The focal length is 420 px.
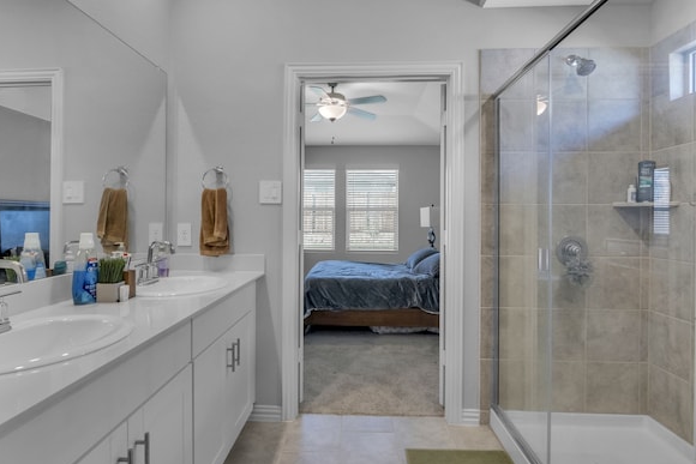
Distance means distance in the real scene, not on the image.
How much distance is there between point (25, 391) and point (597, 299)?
183 centimetres

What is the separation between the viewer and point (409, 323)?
4138 millimetres

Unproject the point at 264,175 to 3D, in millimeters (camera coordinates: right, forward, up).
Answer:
(-475, 2372, 320)

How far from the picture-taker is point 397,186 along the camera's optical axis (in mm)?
6692

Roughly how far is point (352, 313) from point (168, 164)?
238cm

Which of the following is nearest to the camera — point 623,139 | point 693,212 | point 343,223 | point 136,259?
point 693,212

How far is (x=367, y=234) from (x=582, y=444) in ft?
17.1

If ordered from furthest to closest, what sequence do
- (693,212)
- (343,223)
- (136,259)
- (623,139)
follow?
(343,223) → (136,259) → (623,139) → (693,212)

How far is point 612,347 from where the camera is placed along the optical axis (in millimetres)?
1627

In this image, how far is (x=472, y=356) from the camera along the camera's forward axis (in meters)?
2.33

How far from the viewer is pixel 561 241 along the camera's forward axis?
1.78 metres

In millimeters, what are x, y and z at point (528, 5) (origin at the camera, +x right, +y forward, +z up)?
(984, 2273, 1235)

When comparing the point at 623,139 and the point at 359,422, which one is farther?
the point at 359,422

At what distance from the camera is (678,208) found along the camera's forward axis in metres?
1.37

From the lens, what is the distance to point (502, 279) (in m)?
2.25

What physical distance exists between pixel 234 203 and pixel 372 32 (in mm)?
1234

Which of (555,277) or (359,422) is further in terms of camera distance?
(359,422)

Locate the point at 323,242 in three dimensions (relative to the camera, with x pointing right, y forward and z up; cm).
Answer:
(-40, 676, -18)

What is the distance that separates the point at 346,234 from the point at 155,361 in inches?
220

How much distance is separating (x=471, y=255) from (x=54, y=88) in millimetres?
2044

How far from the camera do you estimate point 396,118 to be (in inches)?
214

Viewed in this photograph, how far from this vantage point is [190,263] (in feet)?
7.87

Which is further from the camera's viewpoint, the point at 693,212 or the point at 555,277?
the point at 555,277
